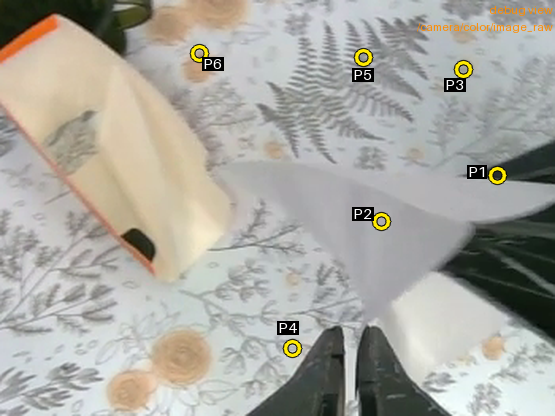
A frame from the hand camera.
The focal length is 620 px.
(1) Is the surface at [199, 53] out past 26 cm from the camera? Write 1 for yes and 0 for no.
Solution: 1
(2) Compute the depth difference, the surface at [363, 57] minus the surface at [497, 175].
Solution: 32.1 cm
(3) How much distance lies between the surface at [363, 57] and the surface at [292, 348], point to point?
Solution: 23.0 cm
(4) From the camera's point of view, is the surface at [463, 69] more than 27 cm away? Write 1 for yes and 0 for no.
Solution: 1
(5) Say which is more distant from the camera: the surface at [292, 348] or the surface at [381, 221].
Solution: the surface at [292, 348]
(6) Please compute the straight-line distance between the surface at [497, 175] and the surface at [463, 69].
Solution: 35.5 cm
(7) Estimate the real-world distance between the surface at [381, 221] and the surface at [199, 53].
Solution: 32.4 cm
